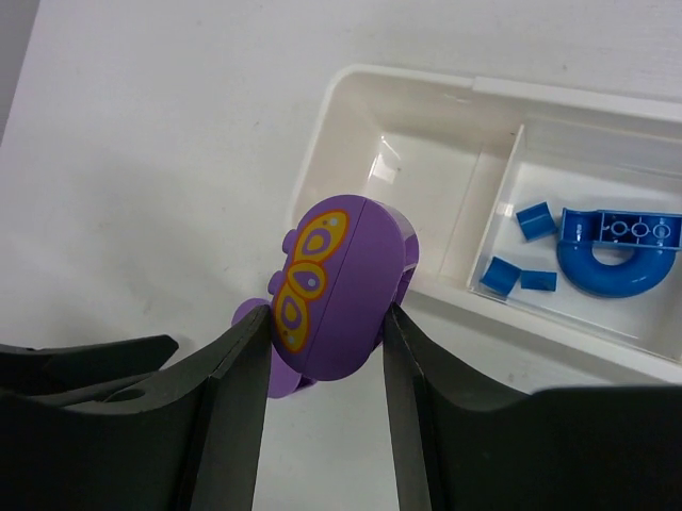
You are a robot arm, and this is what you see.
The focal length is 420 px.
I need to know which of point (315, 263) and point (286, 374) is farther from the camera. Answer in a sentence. Point (286, 374) is more distant.
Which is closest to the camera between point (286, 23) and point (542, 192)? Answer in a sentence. It looks like point (542, 192) is nearer.
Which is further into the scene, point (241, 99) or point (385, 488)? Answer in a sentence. That's point (241, 99).
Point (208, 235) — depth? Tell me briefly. Close to 0.320 m.
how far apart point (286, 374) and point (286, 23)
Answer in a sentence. That's roughly 0.249 m.
